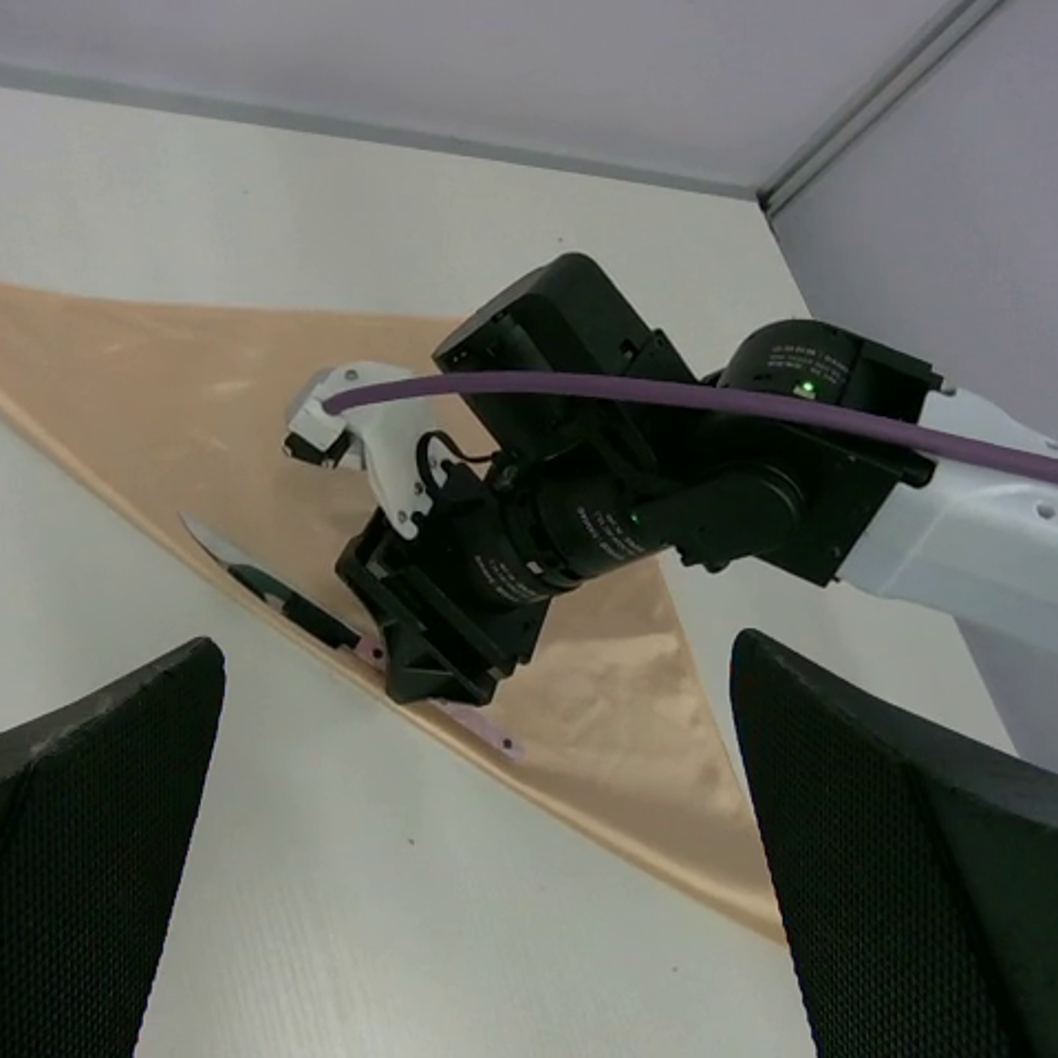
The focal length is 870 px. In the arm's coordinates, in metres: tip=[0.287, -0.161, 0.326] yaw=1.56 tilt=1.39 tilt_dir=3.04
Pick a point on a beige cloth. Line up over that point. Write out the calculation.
Beige cloth: pixel (153, 402)
Going straight down, the gripper lands at: (167, 862)
Gap right in the image ≈ -0.047 m
Gap up in the image ≈ 0.240 m
Image right, in the arm's axes = (cos(yaw), sin(yaw)) = (cos(1.56), sin(1.56)) = (0.011, 1.000)
Image up, in the arm's axes = (-sin(yaw), cos(yaw)) = (-1.000, 0.011)
Move = gap right * image right + gap up * image up = -0.047 * (0.011, 1.000) + 0.240 * (-1.000, 0.011) = (-0.241, -0.044) m
New position = tip + move = (0.287, -0.161) + (-0.241, -0.044) = (0.046, -0.205) m
Length of the move = sqrt((-0.241)^2 + (-0.044)^2) = 0.245 m
Lined up already (within 0.02 m)? 0.245 >= 0.02, so no
